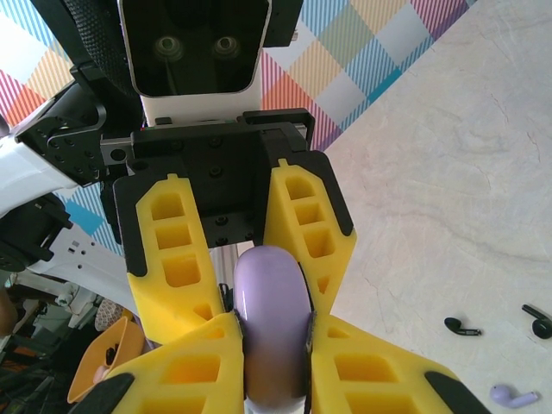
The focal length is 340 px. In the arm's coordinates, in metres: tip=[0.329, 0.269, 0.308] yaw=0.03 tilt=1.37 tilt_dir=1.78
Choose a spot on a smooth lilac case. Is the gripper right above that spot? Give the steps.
Smooth lilac case: at (271, 295)
Where the gripper would land: (277, 335)
Error right in the image: about 0.009 m
Error up in the image: about 0.003 m
Image right, in the arm's axes = (cos(yaw), sin(yaw)) = (cos(0.03), sin(0.03)) = (1.000, 0.030)
Image up, in the arm's axes = (-sin(yaw), cos(yaw)) = (-0.030, 1.000)
Move = error right * image right + error up * image up = 0.009 * (1.000, 0.030) + 0.003 * (-0.030, 1.000) = (0.009, 0.003) m
Target = tip + move = (0.329, 0.269) + (0.009, 0.003) = (0.338, 0.272) m
Distance to move = sqrt(0.009^2 + 0.003^2) = 0.009 m
Lined up (within 0.02 m)? 0.009 < 0.02, so yes
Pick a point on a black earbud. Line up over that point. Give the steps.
Black earbud: at (453, 323)
Where the gripper would land: (277, 335)
Error right in the image: about -0.020 m, ignoring height (the point only appears right of the landing spot because of the viewpoint)
Error up in the image: about 0.131 m
Image right, in the arm's axes = (cos(yaw), sin(yaw)) = (cos(0.03), sin(0.03)) = (1.000, 0.030)
Image up, in the arm's axes = (-sin(yaw), cos(yaw)) = (-0.030, 1.000)
Move = error right * image right + error up * image up = -0.020 * (1.000, 0.030) + 0.131 * (-0.030, 1.000) = (-0.024, 0.130) m
Target = tip + move = (0.329, 0.269) + (-0.024, 0.130) = (0.305, 0.399) m
Distance to move = sqrt((-0.024)^2 + 0.130^2) = 0.132 m
Lined up to begin with (within 0.02 m)? 0.132 >= 0.02, so no
